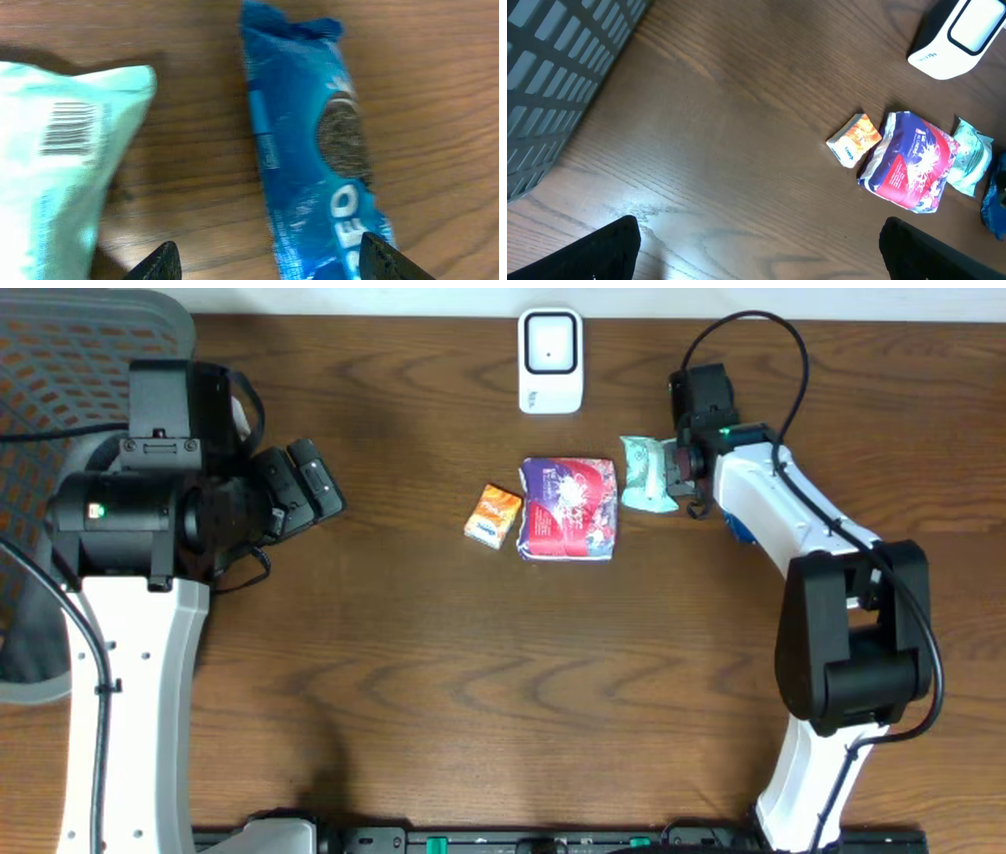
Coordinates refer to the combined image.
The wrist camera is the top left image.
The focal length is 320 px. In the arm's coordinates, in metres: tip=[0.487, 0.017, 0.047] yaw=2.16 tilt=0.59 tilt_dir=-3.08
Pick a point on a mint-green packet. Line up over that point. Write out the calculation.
Mint-green packet: at (40, 171)
Where the gripper would land: (225, 234)
Offset right in the picture: about -0.064 m
Offset up in the picture: about 0.027 m
Picture right, in the arm's axes = (cos(yaw), sin(yaw)) = (cos(2.16), sin(2.16)) = (-0.556, 0.831)
Picture up, in the arm's axes = (-sin(yaw), cos(yaw)) = (-0.831, -0.556)
Move = offset right * picture right + offset up * picture up = -0.064 * (-0.556, 0.831) + 0.027 * (-0.831, -0.556) = (0.013, -0.068) m
Goal = tip + move = (0.487, 0.017) + (0.013, -0.068) = (0.500, -0.051) m
Distance to move = sqrt(0.013^2 + (-0.068)^2) = 0.069 m
Lined up already (within 0.02 m)? 0.069 >= 0.02, so no
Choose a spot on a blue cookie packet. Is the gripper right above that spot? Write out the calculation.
Blue cookie packet: at (308, 161)
Where the gripper would land: (225, 234)
Offset right in the picture: about 0.028 m
Offset up in the picture: about 0.033 m
Picture right, in the arm's axes = (cos(yaw), sin(yaw)) = (cos(2.16), sin(2.16)) = (-0.556, 0.831)
Picture up, in the arm's axes = (-sin(yaw), cos(yaw)) = (-0.831, -0.556)
Move = offset right * picture right + offset up * picture up = 0.028 * (-0.556, 0.831) + 0.033 * (-0.831, -0.556) = (-0.043, 0.005) m
Goal = tip + move = (0.487, 0.017) + (-0.043, 0.005) = (0.444, 0.022) m
Distance to move = sqrt((-0.043)^2 + 0.005^2) = 0.043 m
Lined up (within 0.02 m)? 0.043 >= 0.02, so no
